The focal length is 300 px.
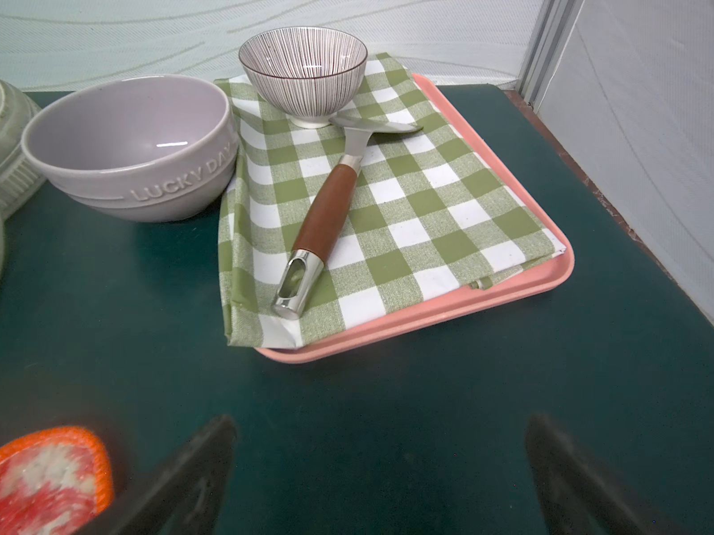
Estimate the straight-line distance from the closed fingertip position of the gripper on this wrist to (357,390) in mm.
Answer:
79

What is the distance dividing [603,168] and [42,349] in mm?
513

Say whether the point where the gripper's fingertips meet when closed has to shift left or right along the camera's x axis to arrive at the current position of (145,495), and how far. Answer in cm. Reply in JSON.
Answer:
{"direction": "left", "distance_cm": 5.7}

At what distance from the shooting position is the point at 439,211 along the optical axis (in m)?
0.246

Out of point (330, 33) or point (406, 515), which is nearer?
point (406, 515)

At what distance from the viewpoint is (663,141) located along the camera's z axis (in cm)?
26.8

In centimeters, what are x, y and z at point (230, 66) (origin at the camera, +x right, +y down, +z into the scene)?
(-16.0, -23.9, 38.7)

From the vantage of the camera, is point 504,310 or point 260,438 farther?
point 504,310

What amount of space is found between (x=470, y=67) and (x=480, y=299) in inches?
14.41

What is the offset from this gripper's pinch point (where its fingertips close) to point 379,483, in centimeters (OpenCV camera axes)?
(0.1, 4.7, 5.1)

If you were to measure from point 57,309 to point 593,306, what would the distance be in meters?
0.357

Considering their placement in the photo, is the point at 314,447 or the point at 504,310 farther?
the point at 504,310

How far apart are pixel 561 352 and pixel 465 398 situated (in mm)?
74

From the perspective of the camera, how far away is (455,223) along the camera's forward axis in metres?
0.238

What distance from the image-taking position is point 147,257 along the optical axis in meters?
0.224

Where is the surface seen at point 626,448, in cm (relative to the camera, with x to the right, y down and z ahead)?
(14.5, 9.1, 15.5)

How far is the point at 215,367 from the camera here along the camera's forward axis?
17.7 cm

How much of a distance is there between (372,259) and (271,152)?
0.152 meters

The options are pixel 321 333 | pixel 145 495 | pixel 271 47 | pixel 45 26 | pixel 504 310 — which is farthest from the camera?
pixel 45 26

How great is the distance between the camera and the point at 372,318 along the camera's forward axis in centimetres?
19.1

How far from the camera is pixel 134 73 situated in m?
0.379

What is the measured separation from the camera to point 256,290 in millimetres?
190

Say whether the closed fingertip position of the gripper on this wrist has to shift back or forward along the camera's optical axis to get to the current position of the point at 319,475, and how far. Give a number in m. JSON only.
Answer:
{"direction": "forward", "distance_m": 0.053}

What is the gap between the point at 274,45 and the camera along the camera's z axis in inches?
12.29

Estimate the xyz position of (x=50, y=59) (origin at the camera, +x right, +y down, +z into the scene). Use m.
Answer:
(-0.352, -0.223, 0.361)

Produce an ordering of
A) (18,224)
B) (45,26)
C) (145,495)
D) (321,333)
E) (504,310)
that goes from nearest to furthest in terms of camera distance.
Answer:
(145,495) → (321,333) → (504,310) → (18,224) → (45,26)

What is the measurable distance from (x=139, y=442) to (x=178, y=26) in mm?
408
